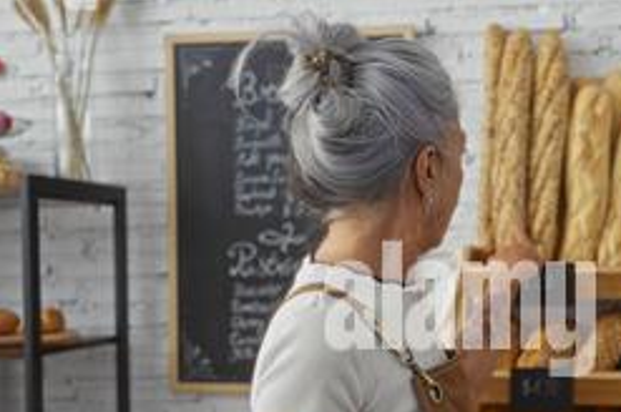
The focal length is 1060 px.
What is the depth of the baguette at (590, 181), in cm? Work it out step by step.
Opposite edges: (594, 80), (581, 261)
True span ≈ 40.1 cm
Span in pixels = sqrt((594 - 581)^2 + (261 - 80)^2) = 181 px
Distance from the camera = focal length * true span / span in pixels = 1060 * 40.1 / 181 = 234.8 cm
